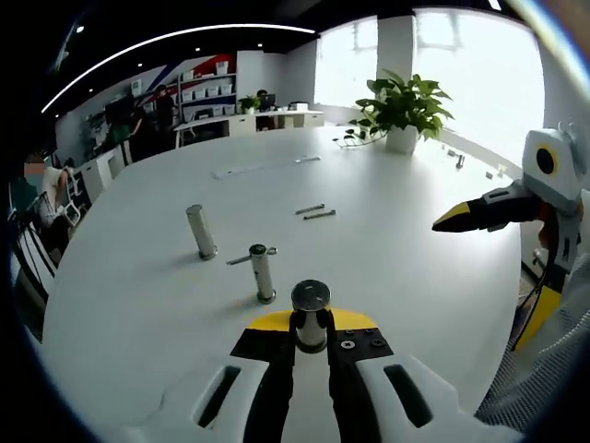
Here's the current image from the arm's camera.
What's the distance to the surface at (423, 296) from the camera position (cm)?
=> 17.6cm
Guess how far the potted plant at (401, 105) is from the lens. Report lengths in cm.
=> 58.4cm
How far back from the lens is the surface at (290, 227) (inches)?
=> 10.6in
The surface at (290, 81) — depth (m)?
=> 4.032m
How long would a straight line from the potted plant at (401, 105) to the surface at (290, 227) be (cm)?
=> 67.9cm
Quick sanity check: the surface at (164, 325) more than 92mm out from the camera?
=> yes
